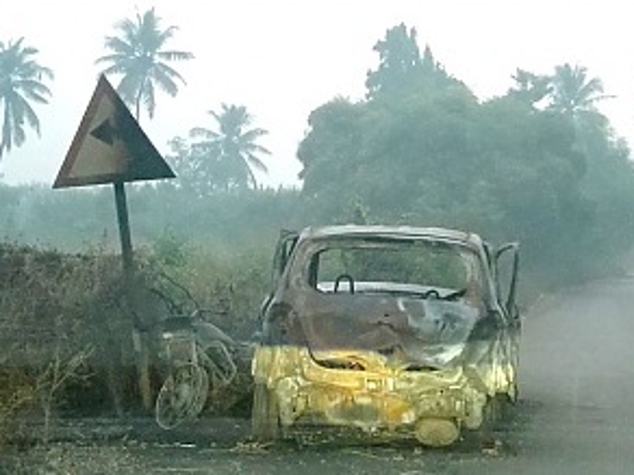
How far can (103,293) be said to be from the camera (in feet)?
43.6

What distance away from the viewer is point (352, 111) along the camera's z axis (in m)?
45.3

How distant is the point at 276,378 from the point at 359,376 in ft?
2.18

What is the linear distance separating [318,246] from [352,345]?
3.80ft

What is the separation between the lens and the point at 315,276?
1183cm

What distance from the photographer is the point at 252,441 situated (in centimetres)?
1084

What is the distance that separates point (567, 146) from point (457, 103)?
6.54m

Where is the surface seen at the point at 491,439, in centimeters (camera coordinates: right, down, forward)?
(133, 154, 1075)

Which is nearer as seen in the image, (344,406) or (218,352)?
(344,406)

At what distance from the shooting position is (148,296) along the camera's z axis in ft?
43.5

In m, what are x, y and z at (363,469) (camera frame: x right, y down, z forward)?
(0.32, 1.60, 9.74)

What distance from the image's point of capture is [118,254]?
48.1 ft

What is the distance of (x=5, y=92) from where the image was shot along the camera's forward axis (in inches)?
1283

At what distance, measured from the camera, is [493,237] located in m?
41.8

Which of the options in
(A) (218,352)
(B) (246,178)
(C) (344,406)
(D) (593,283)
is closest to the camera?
(C) (344,406)

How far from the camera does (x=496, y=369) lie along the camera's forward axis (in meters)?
10.5

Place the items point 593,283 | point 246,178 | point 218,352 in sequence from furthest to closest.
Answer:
point 593,283 > point 246,178 > point 218,352

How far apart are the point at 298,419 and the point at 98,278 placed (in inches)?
153

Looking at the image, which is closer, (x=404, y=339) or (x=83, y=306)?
(x=404, y=339)

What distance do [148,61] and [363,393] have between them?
25973 millimetres

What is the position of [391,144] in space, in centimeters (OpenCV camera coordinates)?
(225, -278, 4275)

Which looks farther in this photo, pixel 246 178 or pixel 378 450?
pixel 246 178

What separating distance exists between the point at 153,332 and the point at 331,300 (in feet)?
7.63
